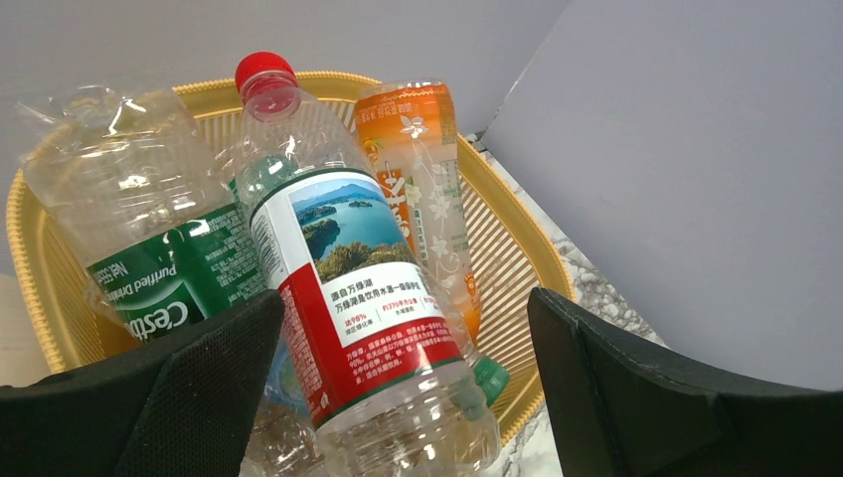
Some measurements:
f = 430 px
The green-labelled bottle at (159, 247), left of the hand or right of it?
left

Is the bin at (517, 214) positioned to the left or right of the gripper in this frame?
right

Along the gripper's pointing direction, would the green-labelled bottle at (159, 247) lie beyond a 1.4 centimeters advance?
yes

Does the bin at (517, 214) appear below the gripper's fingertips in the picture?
no

